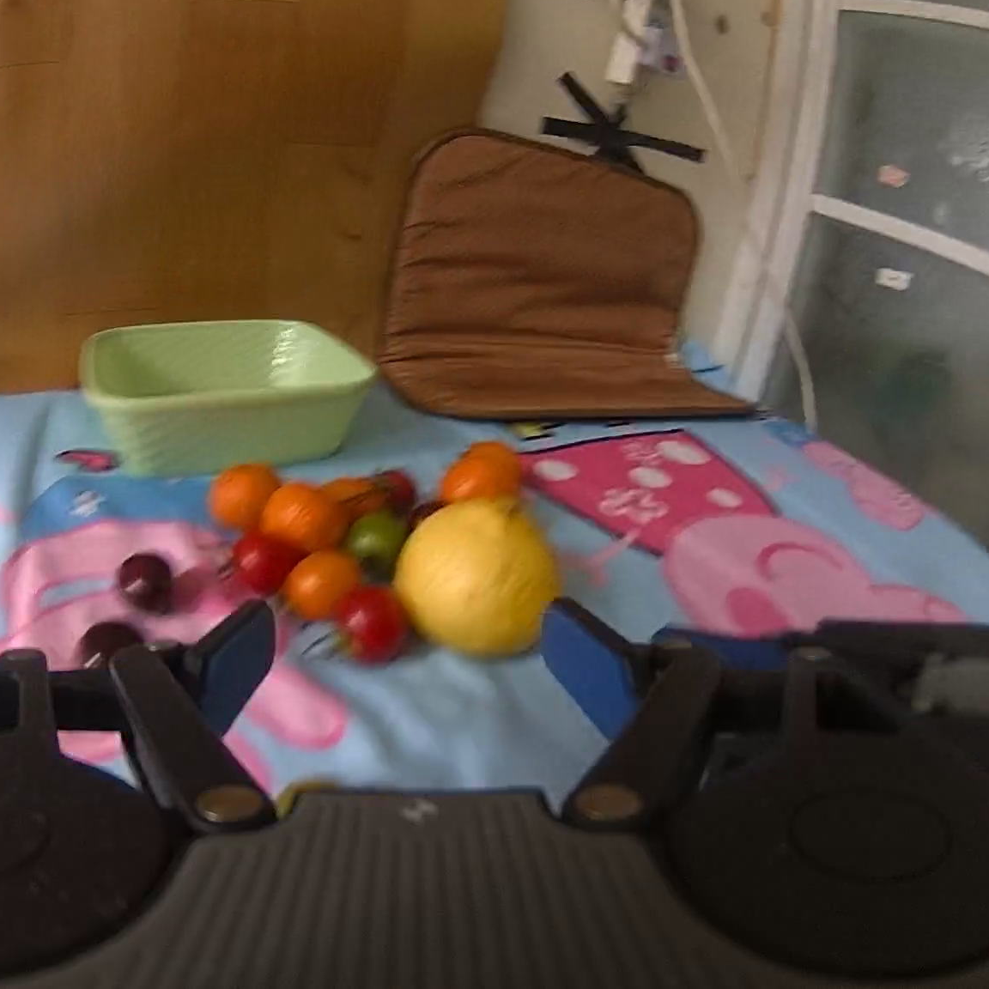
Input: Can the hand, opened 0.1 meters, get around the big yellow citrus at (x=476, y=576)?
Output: yes
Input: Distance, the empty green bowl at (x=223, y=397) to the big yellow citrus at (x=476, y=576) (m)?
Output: 0.168 meters
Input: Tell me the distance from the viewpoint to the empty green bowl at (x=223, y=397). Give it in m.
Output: 0.316 meters
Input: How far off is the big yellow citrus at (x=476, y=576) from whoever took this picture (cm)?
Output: 22.5 centimeters
